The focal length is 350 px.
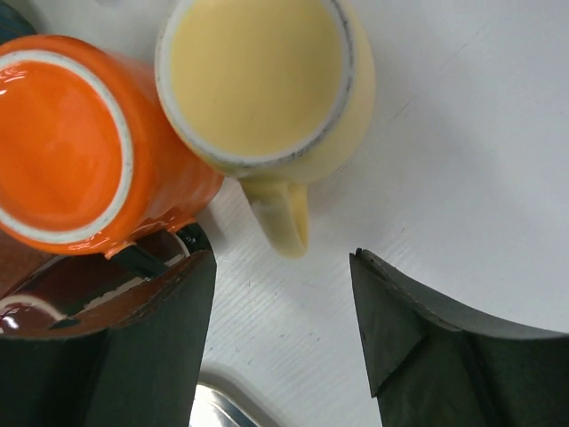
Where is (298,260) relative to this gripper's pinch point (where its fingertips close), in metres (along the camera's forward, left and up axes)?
(0.060, -0.009, -0.008)

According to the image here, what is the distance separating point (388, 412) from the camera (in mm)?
99

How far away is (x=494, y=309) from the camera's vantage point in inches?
7.86

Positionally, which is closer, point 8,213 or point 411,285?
point 411,285

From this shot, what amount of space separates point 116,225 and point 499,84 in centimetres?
19.3

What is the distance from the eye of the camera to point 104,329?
0.067 meters

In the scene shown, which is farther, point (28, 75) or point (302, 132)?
point (28, 75)

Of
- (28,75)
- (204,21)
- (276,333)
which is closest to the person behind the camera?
(204,21)

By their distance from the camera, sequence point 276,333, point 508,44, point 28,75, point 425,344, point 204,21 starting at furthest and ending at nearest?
point 276,333 > point 508,44 > point 28,75 > point 204,21 > point 425,344

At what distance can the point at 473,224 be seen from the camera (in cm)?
19.2

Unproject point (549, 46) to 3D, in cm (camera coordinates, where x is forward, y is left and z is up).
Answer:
(17.0, -13.1, 8.5)

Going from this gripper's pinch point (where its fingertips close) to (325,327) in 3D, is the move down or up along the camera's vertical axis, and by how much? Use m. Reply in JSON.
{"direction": "down", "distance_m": 0.051}

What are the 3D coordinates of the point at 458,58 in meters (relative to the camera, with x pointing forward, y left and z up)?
(0.177, -0.089, 0.082)

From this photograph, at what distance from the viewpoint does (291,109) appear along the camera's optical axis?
9.3 centimetres

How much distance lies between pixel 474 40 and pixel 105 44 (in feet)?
0.663

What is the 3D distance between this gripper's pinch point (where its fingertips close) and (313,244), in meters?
0.060

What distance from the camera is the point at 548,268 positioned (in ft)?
0.627

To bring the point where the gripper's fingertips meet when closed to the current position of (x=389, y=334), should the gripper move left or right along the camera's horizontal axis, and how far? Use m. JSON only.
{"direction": "right", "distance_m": 0.031}

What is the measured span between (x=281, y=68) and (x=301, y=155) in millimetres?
24

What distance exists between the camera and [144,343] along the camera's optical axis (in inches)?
3.08

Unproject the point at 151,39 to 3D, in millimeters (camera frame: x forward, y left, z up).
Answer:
(195, 76, 101)

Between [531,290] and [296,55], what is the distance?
0.191 metres

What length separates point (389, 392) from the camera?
0.318 ft

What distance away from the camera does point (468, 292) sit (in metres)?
0.200

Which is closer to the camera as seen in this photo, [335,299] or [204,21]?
[204,21]

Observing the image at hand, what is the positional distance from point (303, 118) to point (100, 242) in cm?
9.2

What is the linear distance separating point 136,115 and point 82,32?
0.124 meters
